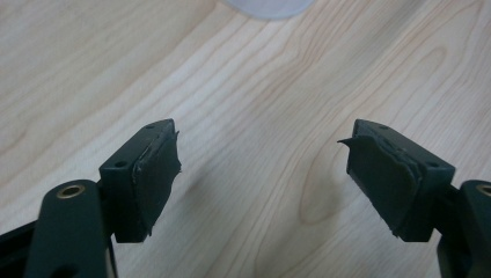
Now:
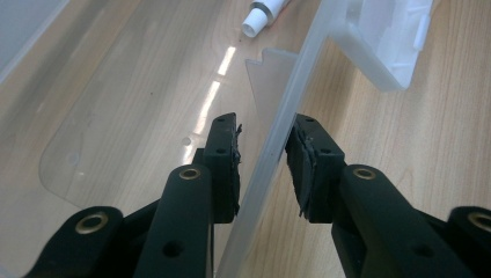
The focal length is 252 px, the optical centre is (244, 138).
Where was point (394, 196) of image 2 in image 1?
on the gripper
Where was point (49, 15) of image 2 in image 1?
out of view
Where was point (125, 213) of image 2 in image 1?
out of view
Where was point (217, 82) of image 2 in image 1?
out of view
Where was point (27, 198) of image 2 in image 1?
out of view
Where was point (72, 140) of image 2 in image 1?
out of view
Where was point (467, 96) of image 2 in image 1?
out of view
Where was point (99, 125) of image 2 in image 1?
out of view
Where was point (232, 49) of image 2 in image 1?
out of view
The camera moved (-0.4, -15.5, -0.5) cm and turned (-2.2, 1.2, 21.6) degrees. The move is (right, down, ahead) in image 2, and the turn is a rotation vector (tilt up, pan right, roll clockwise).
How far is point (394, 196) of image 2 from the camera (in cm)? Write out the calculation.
Same point in image 1: it moves with the camera, so can't triangulate
Depth by eye ≈ 6.5 cm
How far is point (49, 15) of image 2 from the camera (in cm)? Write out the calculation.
Same point in image 1: out of view, so can't triangulate
Depth by eye ≈ 24.7 cm
